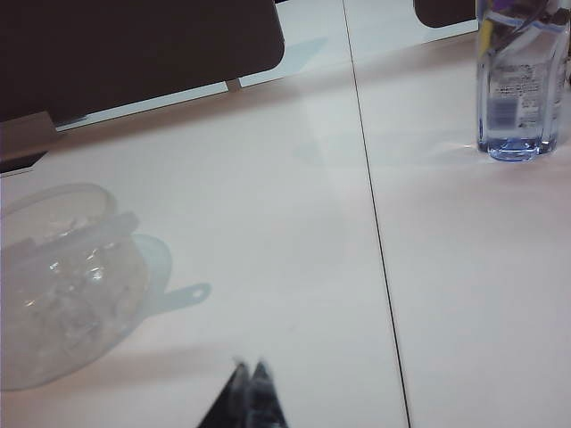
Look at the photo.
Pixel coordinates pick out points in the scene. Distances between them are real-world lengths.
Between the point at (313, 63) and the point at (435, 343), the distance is 57.7 centimeters.
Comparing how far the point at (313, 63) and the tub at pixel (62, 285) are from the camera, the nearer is the tub at pixel (62, 285).
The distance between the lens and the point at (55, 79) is 67.9 centimeters.
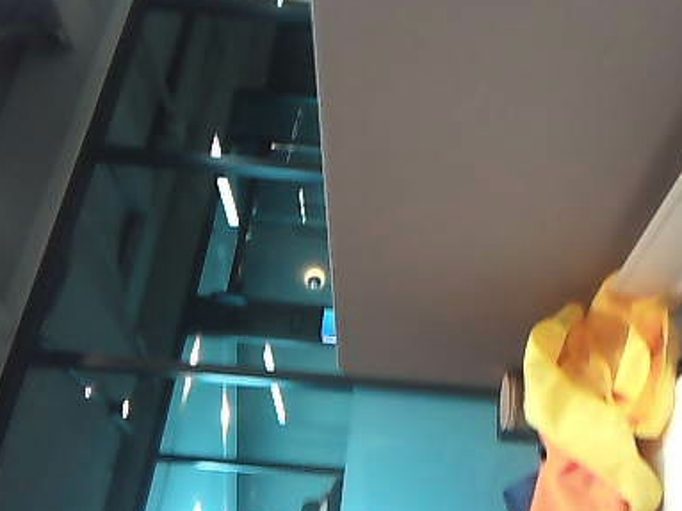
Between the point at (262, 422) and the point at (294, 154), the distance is 164.9 centimeters.
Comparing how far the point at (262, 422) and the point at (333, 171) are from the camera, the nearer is the point at (333, 171).
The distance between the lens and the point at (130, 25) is 371.5 centimeters.
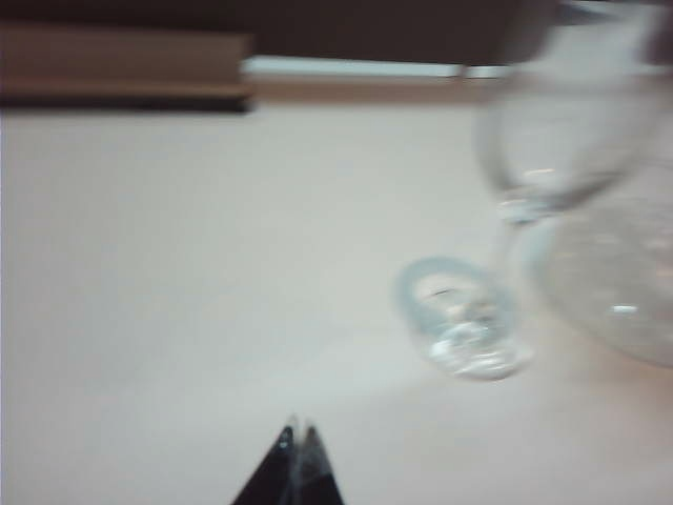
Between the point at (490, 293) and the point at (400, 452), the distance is 14.4 centimeters.
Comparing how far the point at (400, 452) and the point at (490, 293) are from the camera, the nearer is the point at (400, 452).
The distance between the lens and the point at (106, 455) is 22.3 centimeters.
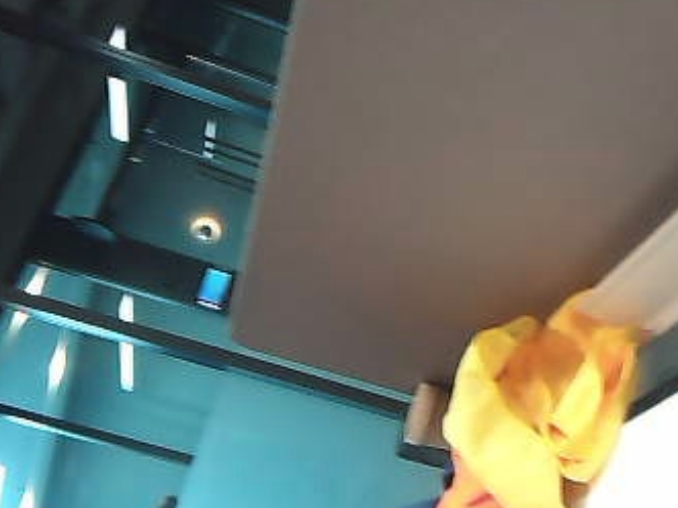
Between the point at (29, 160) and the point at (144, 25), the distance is 93.2 centimeters.
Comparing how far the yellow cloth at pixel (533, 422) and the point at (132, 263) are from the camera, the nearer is the yellow cloth at pixel (533, 422).
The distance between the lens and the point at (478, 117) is 62.5 centimeters.
